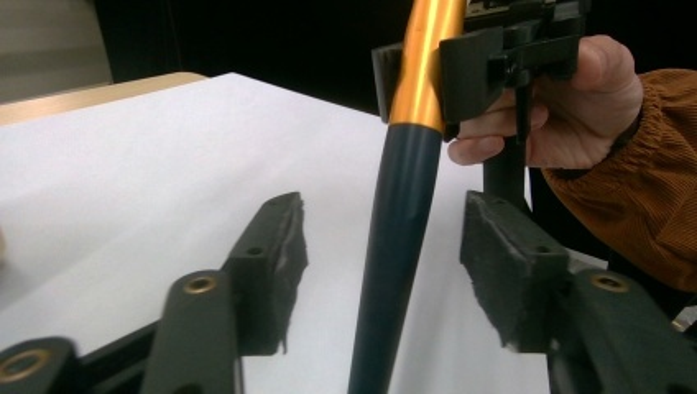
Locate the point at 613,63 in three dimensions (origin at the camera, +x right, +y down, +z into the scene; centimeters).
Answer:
(10.5, -5.3, 14.0)

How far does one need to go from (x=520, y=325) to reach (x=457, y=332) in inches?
6.61

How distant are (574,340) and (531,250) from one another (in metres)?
0.018

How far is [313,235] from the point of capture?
0.284m

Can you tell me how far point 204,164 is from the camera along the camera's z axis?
34.3 cm

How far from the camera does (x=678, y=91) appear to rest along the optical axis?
20.4 centimetres

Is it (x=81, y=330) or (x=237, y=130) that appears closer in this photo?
(x=81, y=330)

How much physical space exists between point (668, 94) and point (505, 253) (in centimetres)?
20.9

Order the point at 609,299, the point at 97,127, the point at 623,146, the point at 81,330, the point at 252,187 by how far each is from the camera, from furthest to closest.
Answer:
1. the point at 97,127
2. the point at 252,187
3. the point at 623,146
4. the point at 81,330
5. the point at 609,299

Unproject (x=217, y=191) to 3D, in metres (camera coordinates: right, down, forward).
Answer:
(-0.114, -0.005, 0.310)

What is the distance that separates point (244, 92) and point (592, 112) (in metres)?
0.469

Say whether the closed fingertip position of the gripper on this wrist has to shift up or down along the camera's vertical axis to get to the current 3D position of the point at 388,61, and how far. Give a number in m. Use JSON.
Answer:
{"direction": "up", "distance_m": 0.048}

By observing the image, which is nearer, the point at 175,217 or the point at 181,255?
the point at 181,255

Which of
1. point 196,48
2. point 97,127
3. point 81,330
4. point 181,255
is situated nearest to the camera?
point 81,330

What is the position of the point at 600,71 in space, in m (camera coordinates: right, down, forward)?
(0.097, -0.049, 0.136)

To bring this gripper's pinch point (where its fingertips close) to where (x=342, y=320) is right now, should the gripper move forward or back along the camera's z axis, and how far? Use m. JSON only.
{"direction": "forward", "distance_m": 0.106}

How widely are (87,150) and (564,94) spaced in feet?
1.250

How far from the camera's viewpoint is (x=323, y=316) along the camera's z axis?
0.721 ft

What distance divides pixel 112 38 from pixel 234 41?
37.6 centimetres

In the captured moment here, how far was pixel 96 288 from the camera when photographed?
206 mm

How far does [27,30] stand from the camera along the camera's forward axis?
1232 millimetres

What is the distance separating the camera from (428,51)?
0.103 metres

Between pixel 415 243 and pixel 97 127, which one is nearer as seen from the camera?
pixel 415 243

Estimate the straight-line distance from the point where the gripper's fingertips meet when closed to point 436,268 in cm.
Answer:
18.0

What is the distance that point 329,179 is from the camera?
0.363 m

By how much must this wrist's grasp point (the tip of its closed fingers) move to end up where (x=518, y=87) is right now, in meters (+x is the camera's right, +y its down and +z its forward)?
(0.057, -0.050, 0.025)

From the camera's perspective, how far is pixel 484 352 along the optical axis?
21.8 cm
